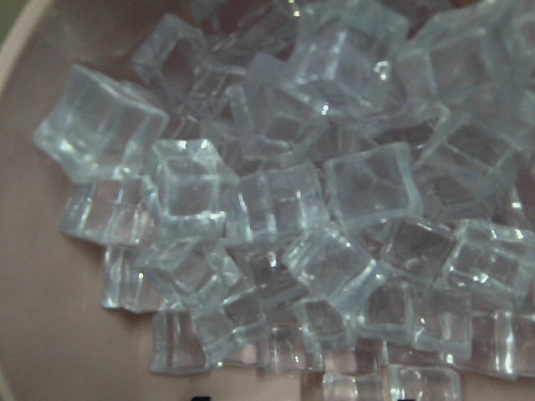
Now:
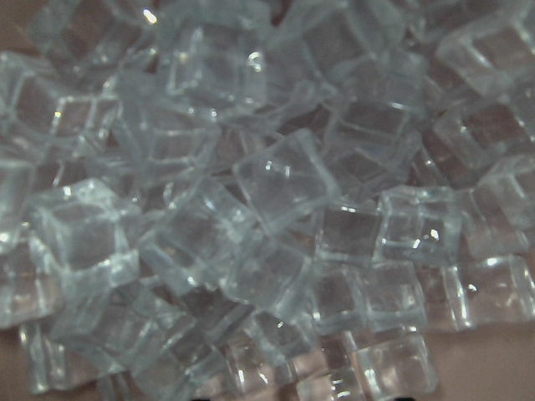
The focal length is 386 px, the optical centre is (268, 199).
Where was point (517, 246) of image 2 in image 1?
out of view
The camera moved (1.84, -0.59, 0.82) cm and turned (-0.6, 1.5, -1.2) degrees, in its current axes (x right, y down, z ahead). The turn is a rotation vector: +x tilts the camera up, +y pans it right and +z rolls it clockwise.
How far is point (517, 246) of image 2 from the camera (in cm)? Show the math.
Same point in image 1: out of view, so can't triangulate
Estimated depth: about 13.5 cm
